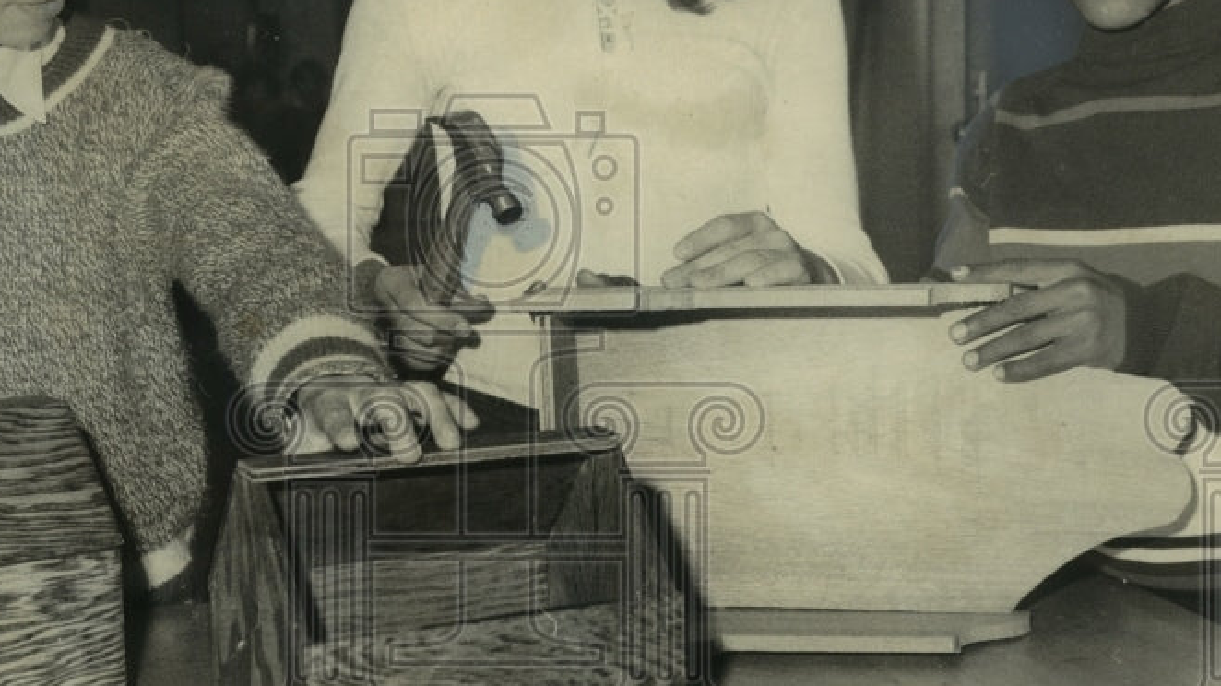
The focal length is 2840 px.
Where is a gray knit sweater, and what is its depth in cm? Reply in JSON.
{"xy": [10, 251], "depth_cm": 192.3}
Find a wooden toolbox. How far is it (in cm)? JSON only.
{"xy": [447, 648], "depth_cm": 163.7}
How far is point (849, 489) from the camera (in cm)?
187.0
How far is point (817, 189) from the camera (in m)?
1.97
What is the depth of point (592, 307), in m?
1.88
